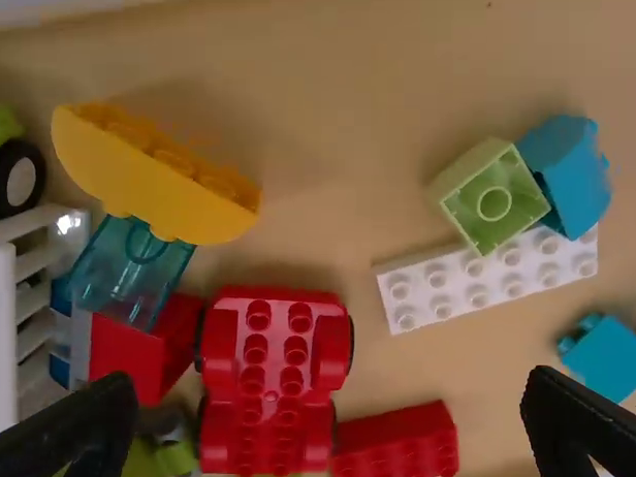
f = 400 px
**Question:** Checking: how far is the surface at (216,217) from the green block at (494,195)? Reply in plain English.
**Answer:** The surface at (216,217) and the green block at (494,195) sit about 10.1cm from each other.

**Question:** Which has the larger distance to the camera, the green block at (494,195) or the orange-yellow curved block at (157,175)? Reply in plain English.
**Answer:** Between the green block at (494,195) and the orange-yellow curved block at (157,175), the object deeper in the scene is the green block.

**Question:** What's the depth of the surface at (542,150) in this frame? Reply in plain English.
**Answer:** From the viewpoint of this photo, the surface at (542,150) is 14.7cm away.

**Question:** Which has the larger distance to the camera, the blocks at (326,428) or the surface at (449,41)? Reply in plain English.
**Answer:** Between the blocks at (326,428) and the surface at (449,41), the greater distance from the camera belongs to the blocks at (326,428).

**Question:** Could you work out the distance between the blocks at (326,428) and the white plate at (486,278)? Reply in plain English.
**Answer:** The segment joining the blocks at (326,428) and the white plate at (486,278) has a length of 9.7cm.

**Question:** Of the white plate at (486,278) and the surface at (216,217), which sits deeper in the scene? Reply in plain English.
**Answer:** Between the white plate at (486,278) and the surface at (216,217), the object deeper in the scene is the white plate at (486,278).

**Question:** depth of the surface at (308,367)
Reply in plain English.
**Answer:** The camera is separated from the surface at (308,367) by 16.6cm.

